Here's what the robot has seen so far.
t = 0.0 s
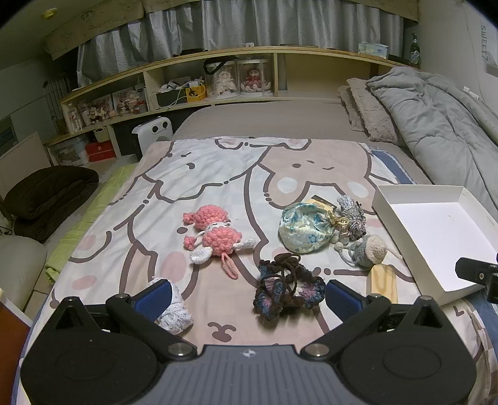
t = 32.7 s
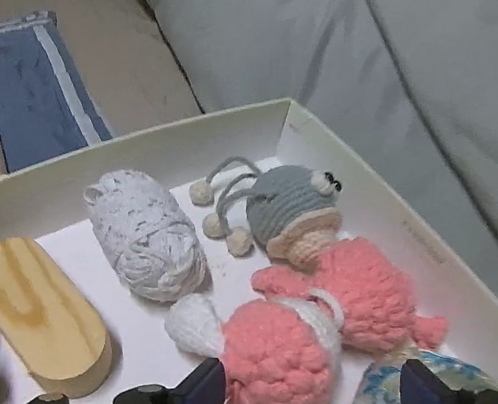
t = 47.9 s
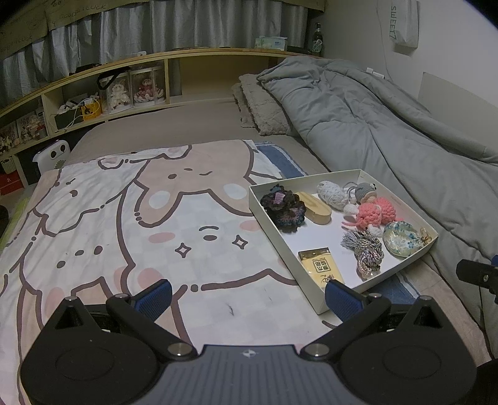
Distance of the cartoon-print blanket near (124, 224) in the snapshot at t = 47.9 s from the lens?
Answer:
41.6 cm.
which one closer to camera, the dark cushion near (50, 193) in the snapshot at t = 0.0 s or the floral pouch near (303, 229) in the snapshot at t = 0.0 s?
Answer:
The floral pouch.
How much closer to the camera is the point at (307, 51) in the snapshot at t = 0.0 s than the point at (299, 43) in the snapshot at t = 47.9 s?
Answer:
30.5 cm.
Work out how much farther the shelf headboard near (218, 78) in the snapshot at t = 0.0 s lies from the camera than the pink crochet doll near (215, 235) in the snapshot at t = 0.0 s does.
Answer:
71.9 cm.
